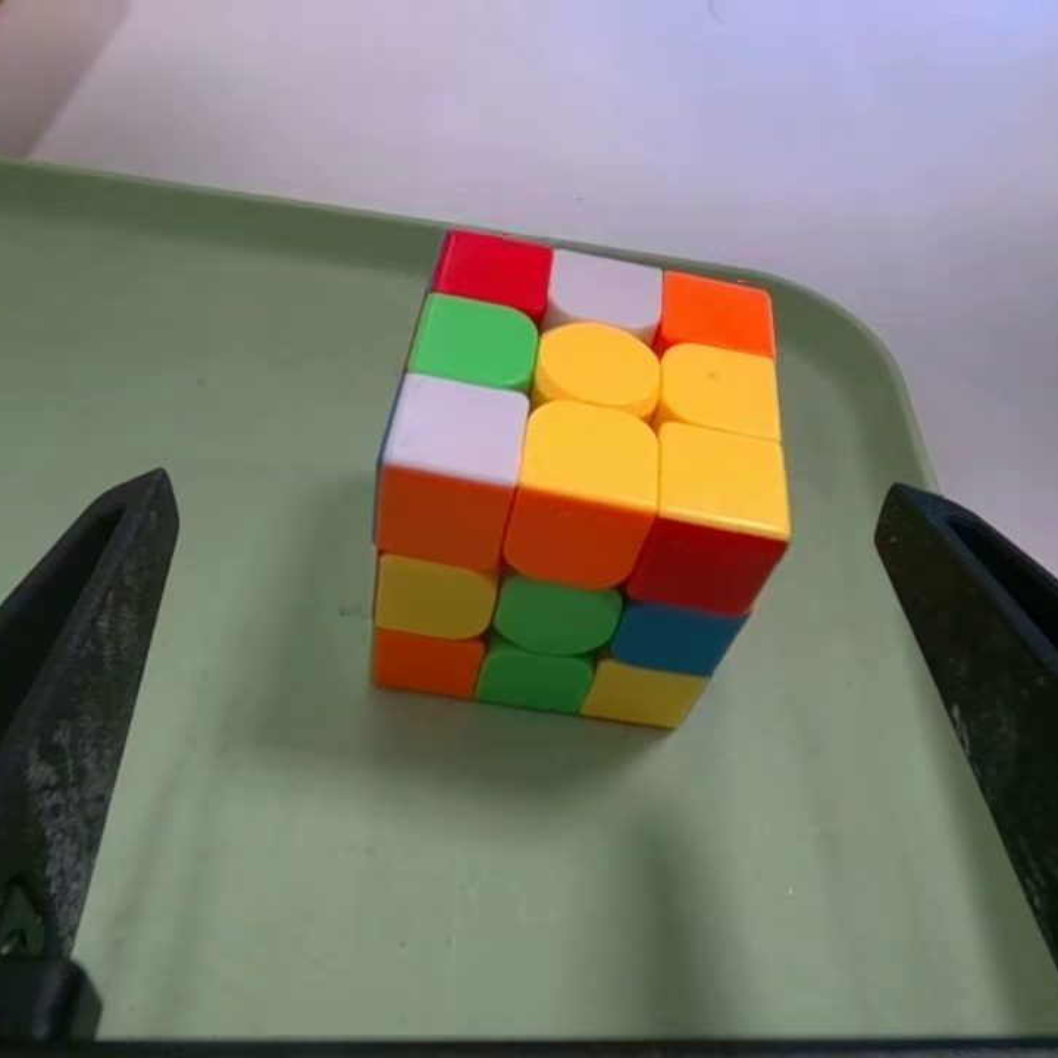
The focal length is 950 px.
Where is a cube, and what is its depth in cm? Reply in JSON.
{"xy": [576, 479], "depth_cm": 12.6}
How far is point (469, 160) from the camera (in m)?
0.280
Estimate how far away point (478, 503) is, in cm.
12.7
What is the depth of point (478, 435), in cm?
12.9
